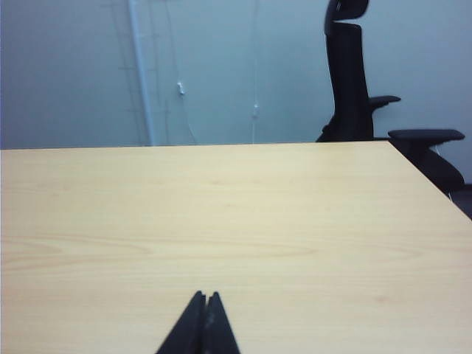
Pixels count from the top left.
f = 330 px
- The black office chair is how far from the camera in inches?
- ~54.2 in
